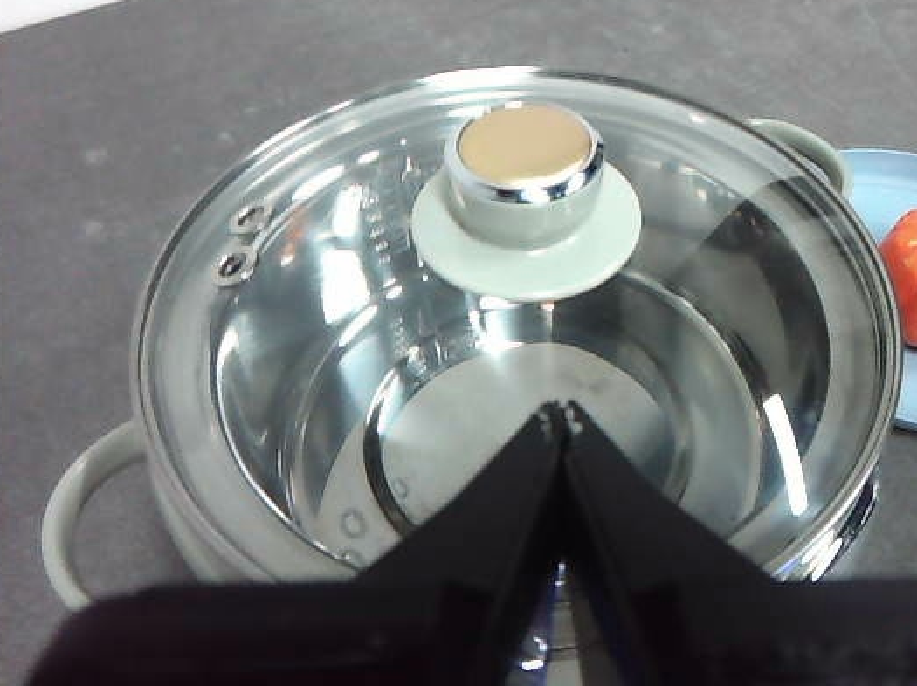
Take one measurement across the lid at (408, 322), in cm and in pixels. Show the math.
Real span ≈ 24.2 cm
Edge pixels: (140, 324), (893, 319)
Apparent span = √((893 - 140)² + (324 - 319)²) = 753 px
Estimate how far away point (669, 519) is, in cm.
9.1
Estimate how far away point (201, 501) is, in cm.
21.4
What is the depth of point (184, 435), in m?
0.23
